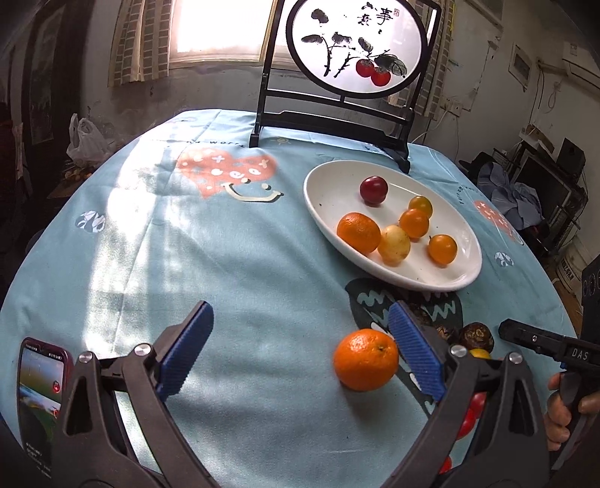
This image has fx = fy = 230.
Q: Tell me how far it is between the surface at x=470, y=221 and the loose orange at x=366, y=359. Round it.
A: 37 cm
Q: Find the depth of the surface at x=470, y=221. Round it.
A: 34 cm
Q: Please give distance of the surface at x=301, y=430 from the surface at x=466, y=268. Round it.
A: 25 cm
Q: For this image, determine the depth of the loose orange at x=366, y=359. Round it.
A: 13 cm
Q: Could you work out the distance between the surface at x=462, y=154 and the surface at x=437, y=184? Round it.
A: 106 cm
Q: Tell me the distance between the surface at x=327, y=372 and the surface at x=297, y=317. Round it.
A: 5 cm
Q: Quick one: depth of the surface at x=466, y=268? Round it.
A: 23 cm
